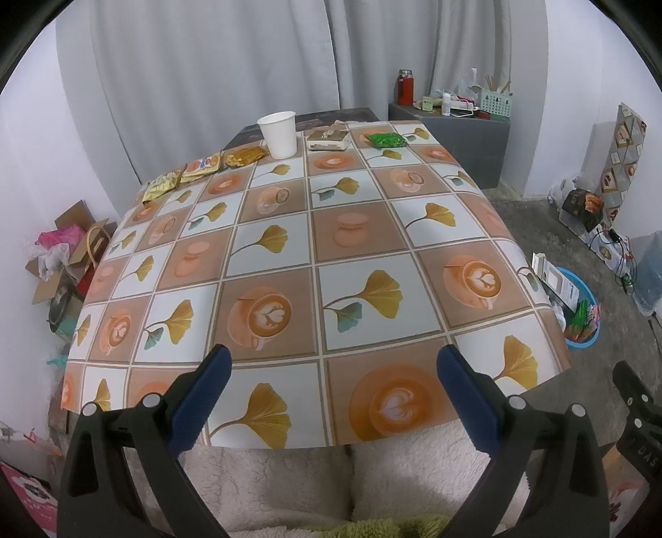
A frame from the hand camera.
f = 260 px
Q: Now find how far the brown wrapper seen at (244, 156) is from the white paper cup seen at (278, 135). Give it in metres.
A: 0.09 metres
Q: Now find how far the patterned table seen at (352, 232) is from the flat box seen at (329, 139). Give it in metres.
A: 0.26 metres
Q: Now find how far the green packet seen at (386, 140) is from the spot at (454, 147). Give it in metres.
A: 0.75 metres
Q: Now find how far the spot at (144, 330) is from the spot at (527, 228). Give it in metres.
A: 1.34 metres
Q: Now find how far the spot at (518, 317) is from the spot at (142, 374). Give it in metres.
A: 0.35 metres
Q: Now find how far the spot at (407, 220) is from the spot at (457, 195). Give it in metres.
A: 0.10 metres
